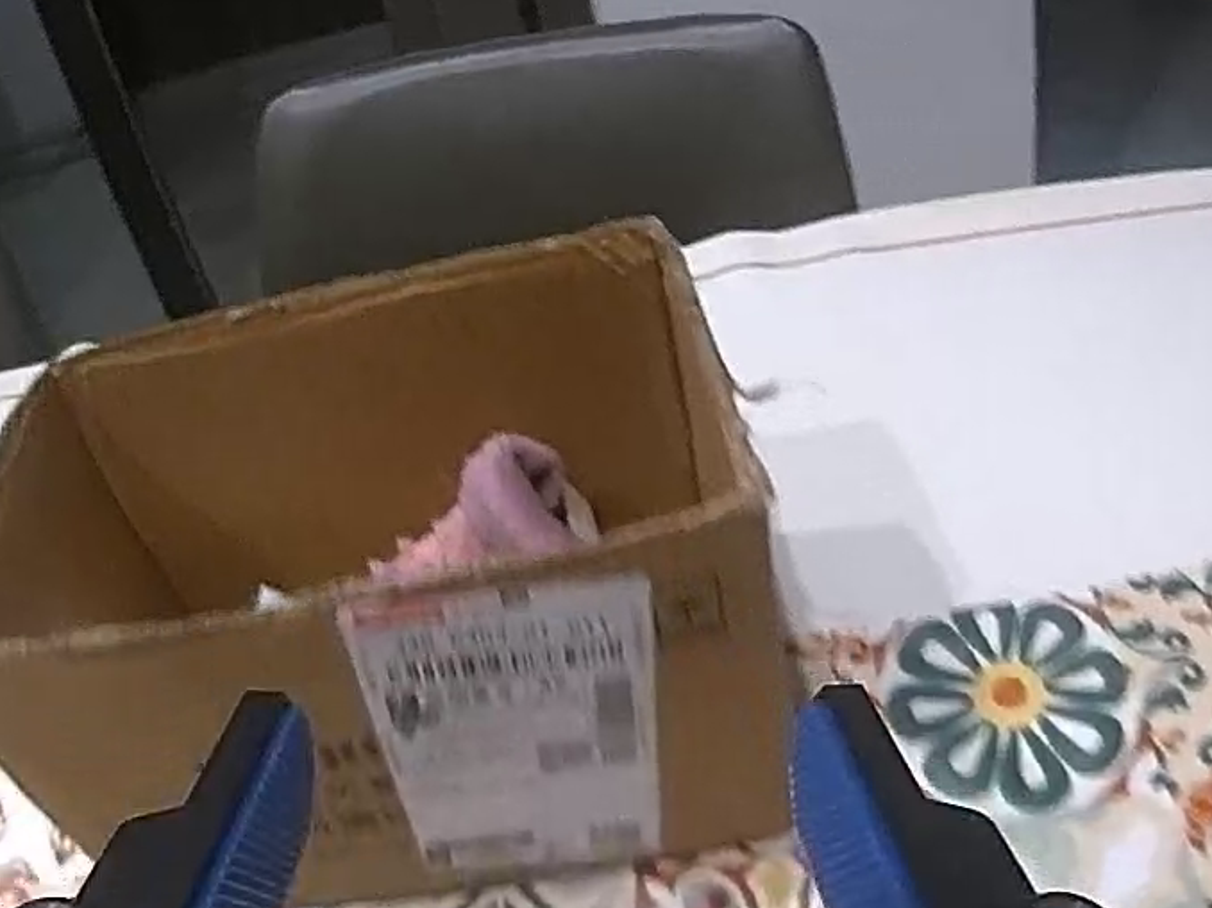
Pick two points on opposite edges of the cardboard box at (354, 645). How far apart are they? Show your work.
True span ≈ 20.1 cm
Edges: (298, 294), (395, 894)
Span in pixels = √((395 - 298)² + (894 - 294)²) = 608 px
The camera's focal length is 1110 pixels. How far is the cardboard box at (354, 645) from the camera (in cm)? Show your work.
Distance = focal length · true span / span in pixels = 1110 · 20.1 / 608 = 36.7 cm
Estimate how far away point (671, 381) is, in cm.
39.1
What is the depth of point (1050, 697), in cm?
34.9
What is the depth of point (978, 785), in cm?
33.1
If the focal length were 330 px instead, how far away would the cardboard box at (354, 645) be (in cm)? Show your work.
Distance = focal length · true span / span in pixels = 330 · 20.1 / 608 = 10.9 cm
